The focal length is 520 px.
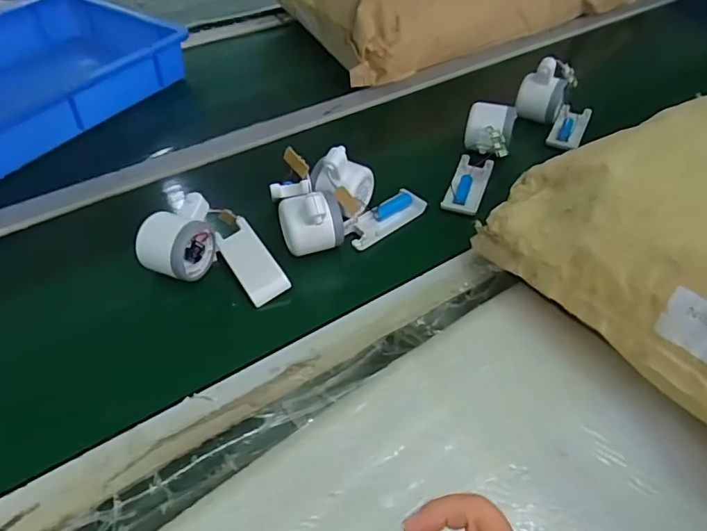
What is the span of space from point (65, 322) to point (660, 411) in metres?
0.748

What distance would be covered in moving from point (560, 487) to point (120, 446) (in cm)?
31.9

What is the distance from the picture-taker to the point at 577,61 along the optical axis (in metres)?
0.994

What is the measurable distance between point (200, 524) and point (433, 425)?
174 mm

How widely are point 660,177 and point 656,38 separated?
0.946 metres

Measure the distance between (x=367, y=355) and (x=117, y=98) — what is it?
531 millimetres

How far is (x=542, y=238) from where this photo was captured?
42.4cm

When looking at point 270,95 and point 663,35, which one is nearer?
point 270,95

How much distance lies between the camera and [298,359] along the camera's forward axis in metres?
0.438

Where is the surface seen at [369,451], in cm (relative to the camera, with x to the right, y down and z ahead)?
(1.1, 13.5, 37.5)

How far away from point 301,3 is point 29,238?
0.532m

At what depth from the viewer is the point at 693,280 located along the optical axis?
34.9 centimetres

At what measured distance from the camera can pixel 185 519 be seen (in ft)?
1.130

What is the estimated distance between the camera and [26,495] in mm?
358

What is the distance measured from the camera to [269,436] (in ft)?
1.291

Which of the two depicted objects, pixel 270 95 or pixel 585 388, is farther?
pixel 270 95

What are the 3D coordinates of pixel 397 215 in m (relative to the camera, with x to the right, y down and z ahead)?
(0.049, -0.055, 0.569)

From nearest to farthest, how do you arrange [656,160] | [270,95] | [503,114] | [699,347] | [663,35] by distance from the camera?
1. [699,347]
2. [656,160]
3. [503,114]
4. [270,95]
5. [663,35]

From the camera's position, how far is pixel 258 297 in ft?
1.601

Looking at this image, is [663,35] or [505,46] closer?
[505,46]

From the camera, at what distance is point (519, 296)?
46.7cm

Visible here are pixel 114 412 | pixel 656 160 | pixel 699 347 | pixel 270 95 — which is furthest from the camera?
pixel 270 95

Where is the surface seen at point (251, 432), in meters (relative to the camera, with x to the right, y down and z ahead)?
(-0.078, 0.127, 0.392)
